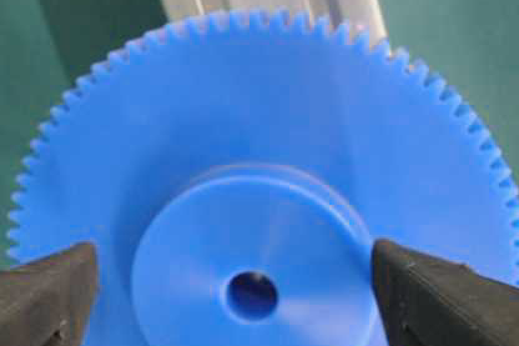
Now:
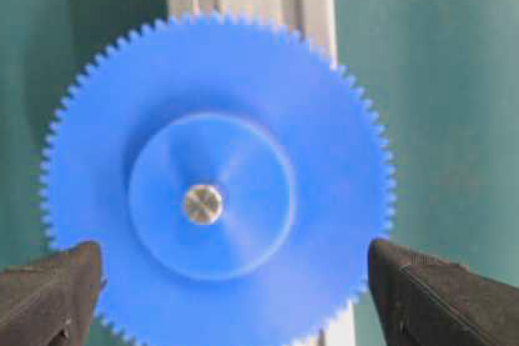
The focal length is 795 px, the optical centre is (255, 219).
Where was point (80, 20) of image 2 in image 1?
[58, 28]
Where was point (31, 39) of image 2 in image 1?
[8, 62]
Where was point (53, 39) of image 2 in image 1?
[32, 57]
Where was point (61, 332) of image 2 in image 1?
on the gripper
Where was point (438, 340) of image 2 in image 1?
on the gripper
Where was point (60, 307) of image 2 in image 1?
on the gripper
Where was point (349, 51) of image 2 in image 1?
out of view
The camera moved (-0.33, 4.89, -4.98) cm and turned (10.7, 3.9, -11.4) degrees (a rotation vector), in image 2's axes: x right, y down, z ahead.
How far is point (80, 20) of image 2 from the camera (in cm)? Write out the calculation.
In image 1: (58, 28)
Lens distortion: small
Without the rotation = (58, 28) rotated by (-10.7, -3.9, 11.4) degrees = (34, 137)
Disparity in y = 137 - 20 = 117 px
Pixels from centre = 137 - 219 = -82 px
Depth = (focal length * move down - pixels from centre * move ahead) / disparity = (795 * 4.89 - (-82) * (-4.98)) / 117 = (3887.55 - 408.36) / 117 = 3479.19 / 117 = 29.7 cm
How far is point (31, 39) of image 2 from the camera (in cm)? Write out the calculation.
In image 1: (8, 62)
Lens distortion: small
Without the rotation = (8, 62) rotated by (-10.7, -3.9, 11.4) degrees = (-24, 159)
Disparity in y = 159 - 39 = 120 px
Pixels from centre = 159 - 219 = -60 px
Depth = (focal length * move down - pixels from centre * move ahead) / disparity = (795 * 4.89 - (-60) * (-4.98)) / 120 = (3887.55 - 298.8) / 120 = 3588.75 / 120 = 29.9 cm
